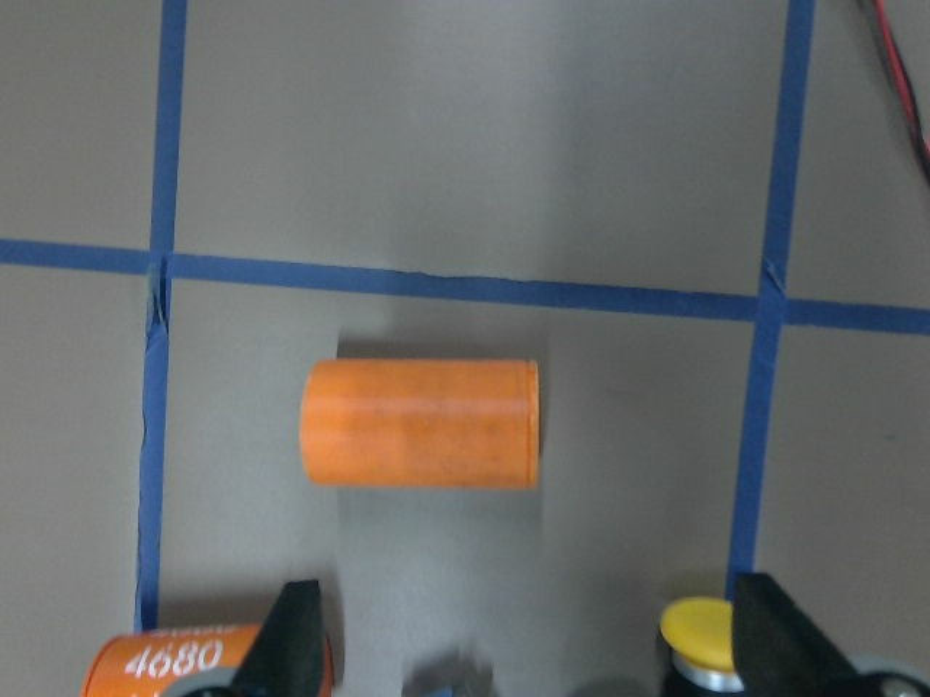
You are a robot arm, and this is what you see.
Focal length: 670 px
The end effector points straight at the plain orange cylinder at pixel <382, 421> after shifting 4.3 centimeters to the left and 2.5 centimeters up.
The approach-axis offset between the TCP and the plain orange cylinder at pixel <382, 421> is 7.4 centimeters.
